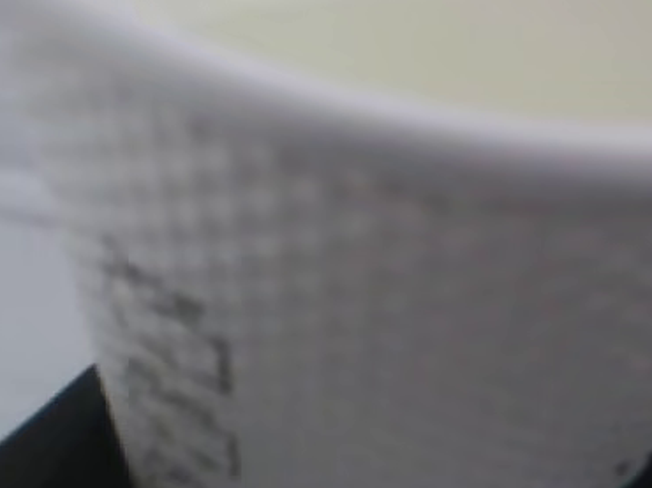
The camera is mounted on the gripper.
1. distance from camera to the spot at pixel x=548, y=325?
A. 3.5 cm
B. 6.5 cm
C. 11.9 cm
B
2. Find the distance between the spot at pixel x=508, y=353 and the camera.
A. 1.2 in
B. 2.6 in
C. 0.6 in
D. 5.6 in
B
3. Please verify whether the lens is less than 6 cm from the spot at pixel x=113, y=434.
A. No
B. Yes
A
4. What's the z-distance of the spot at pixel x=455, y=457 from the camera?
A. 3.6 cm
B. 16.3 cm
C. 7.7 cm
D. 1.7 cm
C
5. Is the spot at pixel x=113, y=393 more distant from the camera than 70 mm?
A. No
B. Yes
B
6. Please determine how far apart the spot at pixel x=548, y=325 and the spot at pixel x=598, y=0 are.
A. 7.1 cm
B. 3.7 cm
A
